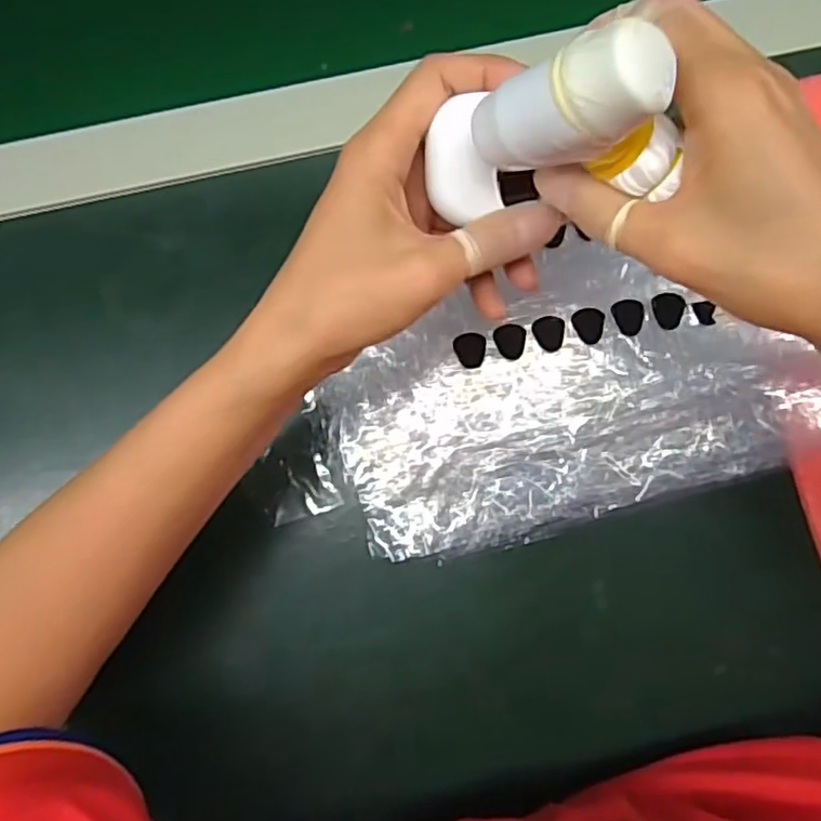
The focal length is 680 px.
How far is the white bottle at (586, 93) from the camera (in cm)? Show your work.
Edge pixels: (484, 160), (670, 41)
Physical size ≈ 6.0 cm
Apparent size = √((670 − 484)² + (160 − 41)²) = 221 px
Distance from the camera = focal length × physical size ÷ apparent size = 680 × 6.0 ÷ 221 = 18.5 cm
